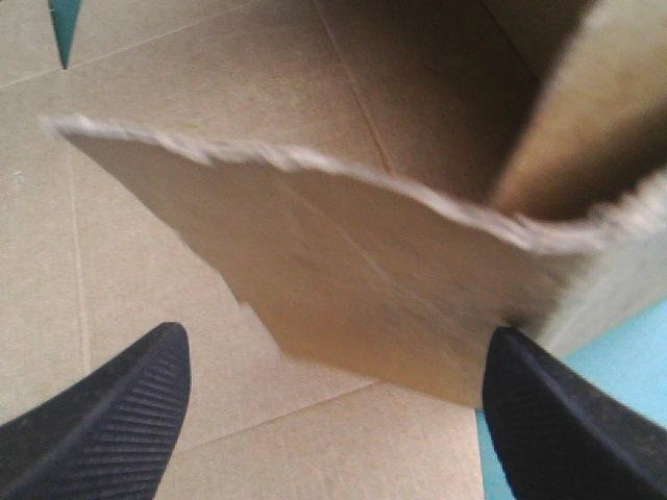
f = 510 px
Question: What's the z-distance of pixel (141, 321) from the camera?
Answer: 26.9 cm

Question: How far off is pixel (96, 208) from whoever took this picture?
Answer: 30.1 cm

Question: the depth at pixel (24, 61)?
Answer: 35.5 cm

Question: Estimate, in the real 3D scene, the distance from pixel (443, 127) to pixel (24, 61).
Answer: 28.6 cm

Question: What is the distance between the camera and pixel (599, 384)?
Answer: 22.5 cm

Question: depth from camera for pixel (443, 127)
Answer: 29.0 cm

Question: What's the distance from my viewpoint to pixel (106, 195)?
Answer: 30.3 cm

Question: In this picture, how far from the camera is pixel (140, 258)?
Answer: 28.4 cm

